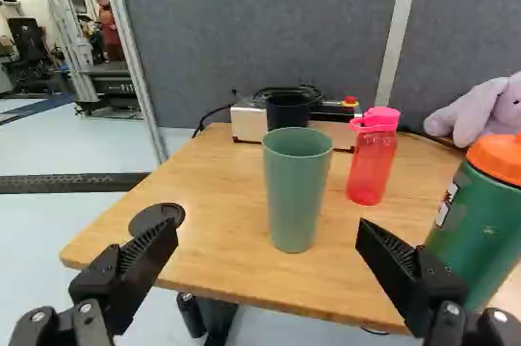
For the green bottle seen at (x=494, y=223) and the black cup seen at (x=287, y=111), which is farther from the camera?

black cup

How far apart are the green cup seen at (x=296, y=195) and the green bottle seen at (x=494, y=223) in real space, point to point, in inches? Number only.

6.9

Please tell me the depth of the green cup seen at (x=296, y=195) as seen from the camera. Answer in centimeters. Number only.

27.6

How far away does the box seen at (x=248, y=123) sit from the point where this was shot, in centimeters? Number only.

64.5

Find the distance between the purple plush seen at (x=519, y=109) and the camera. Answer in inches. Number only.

18.0

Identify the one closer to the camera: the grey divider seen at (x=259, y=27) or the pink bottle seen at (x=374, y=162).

pink bottle

